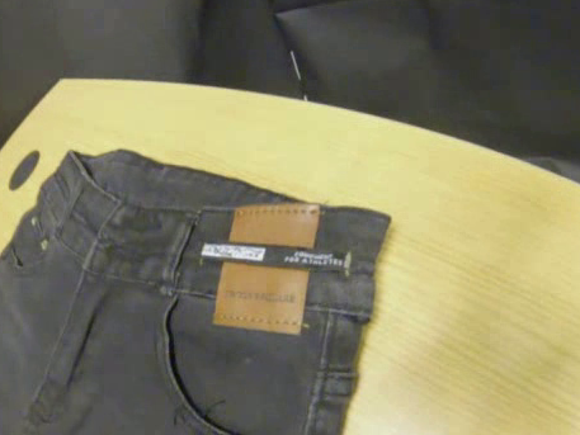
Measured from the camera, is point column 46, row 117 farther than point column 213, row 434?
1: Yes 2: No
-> 1
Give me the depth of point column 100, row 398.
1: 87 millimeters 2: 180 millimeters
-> 2
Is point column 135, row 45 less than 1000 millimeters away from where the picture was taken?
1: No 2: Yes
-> 2
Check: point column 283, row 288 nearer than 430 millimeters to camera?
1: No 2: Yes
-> 2
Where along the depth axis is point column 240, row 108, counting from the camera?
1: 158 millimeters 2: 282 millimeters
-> 2
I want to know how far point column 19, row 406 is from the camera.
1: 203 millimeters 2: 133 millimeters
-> 1
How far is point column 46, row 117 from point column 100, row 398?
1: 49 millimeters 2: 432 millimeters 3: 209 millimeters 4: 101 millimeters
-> 2
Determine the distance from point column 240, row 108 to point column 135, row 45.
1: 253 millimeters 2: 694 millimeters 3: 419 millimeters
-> 3
